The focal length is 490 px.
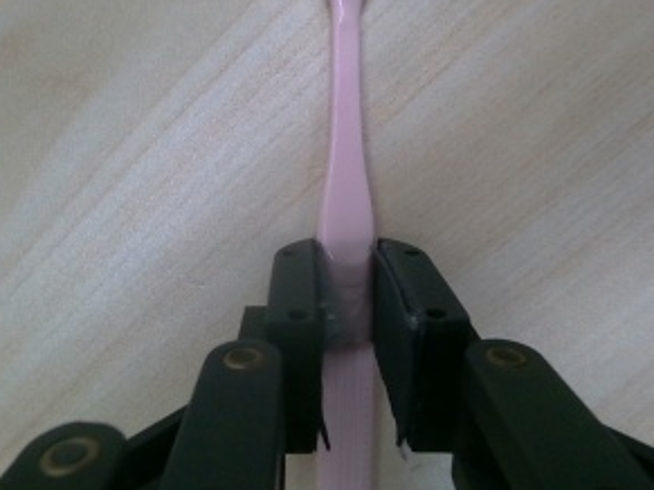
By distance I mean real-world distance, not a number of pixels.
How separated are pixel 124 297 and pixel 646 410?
0.406ft

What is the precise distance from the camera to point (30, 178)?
0.344 feet

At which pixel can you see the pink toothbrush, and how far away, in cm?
(347, 149), 10.8 cm

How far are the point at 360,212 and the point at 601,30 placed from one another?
67mm

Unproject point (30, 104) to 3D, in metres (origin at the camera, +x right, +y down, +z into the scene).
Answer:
(-0.065, -0.031, 0.103)

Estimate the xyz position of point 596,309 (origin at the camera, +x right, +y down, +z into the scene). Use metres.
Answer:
(0.061, 0.015, 0.114)

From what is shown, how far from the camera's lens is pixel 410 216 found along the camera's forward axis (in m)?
0.109

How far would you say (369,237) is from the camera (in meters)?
0.095

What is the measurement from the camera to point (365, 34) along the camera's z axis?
4.18 inches

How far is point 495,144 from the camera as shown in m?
0.110

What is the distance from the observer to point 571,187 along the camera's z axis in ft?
0.365

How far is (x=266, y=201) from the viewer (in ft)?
0.355

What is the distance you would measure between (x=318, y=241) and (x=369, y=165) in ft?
0.077

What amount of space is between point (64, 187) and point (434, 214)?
0.083 m

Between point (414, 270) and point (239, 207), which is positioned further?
point (239, 207)

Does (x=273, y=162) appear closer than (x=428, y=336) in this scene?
No

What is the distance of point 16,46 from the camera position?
10.2cm

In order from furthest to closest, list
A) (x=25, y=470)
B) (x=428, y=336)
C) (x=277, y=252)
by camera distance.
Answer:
(x=277, y=252) → (x=428, y=336) → (x=25, y=470)
